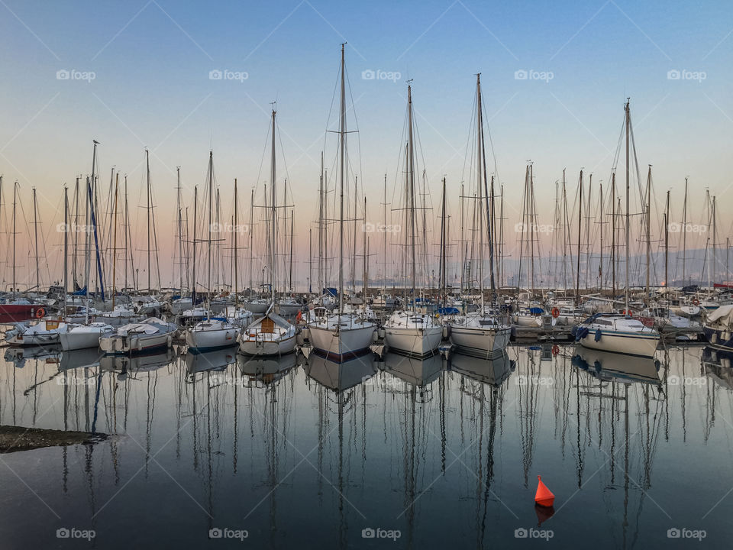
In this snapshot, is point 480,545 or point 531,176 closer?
point 480,545

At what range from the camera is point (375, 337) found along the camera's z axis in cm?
3444

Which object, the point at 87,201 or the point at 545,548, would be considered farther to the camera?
the point at 87,201

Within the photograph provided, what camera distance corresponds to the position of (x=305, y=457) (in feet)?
42.3

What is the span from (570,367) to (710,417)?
937 centimetres

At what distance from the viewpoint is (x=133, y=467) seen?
11812 millimetres

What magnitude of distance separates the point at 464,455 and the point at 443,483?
1.95m

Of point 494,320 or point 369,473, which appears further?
point 494,320

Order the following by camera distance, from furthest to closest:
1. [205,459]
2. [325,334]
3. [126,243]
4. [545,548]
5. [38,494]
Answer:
[126,243] > [325,334] > [205,459] > [38,494] > [545,548]

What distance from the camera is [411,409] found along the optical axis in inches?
691

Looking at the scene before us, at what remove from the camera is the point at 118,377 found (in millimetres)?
22391

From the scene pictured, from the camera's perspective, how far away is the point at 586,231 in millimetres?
53406

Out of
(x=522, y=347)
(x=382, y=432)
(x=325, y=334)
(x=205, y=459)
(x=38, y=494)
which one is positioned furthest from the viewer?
(x=522, y=347)

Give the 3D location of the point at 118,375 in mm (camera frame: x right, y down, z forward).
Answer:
(-11702, 4742, 22922)

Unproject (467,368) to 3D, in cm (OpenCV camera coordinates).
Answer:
(532, 492, 2552)

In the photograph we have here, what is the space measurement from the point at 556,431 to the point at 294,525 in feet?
30.2

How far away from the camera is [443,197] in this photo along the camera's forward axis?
4256cm

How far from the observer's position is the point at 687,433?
14828mm

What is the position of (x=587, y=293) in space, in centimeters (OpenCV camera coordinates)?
(3097, 262, 6800)

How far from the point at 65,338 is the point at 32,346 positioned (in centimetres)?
393

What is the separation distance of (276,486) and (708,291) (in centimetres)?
6464

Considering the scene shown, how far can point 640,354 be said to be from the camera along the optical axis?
2830 cm

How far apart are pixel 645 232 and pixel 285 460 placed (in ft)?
133
